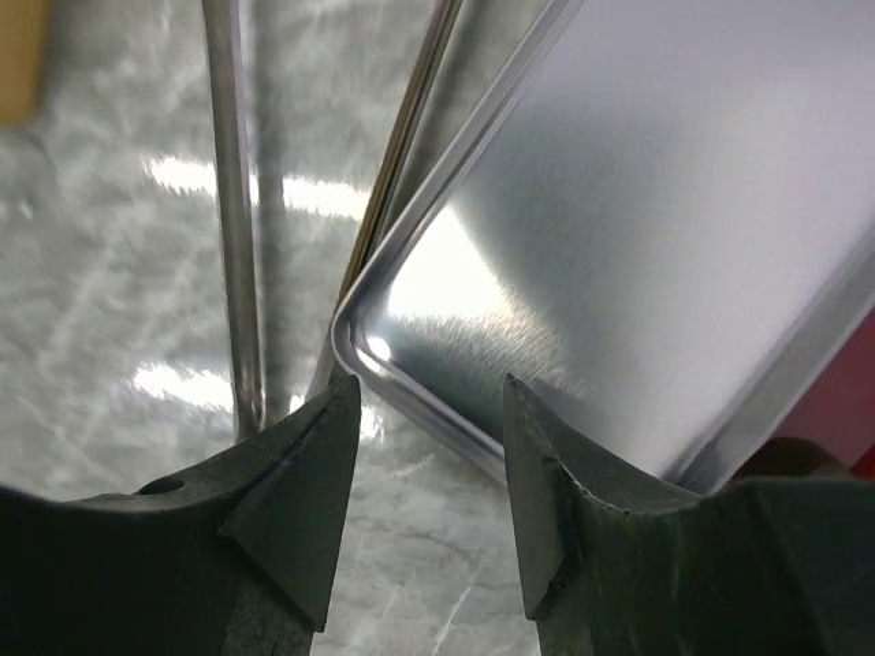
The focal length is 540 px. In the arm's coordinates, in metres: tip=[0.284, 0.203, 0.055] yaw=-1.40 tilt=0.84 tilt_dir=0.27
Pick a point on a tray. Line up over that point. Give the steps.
Tray: pixel (639, 235)
Spot straight below the gripper: (445, 374)
Gap right in the picture: about 0.064 m
Gap up in the picture: about 0.047 m
Picture right, in the arm's axes = (cos(yaw), sin(yaw)) = (cos(-1.40), sin(-1.40)) = (0.170, -0.985)
Picture up, in the arm's axes = (-sin(yaw), cos(yaw)) = (0.985, 0.170)
Move = gap right * picture right + gap up * picture up = 0.064 * (0.170, -0.985) + 0.047 * (0.985, 0.170) = (0.057, -0.055) m
New position = tip + move = (0.284, 0.203) + (0.057, -0.055) = (0.341, 0.148) m
Distance to move = sqrt(0.057^2 + (-0.055)^2) = 0.079 m
Lined up already (within 0.02 m)? 0.079 >= 0.02, so no
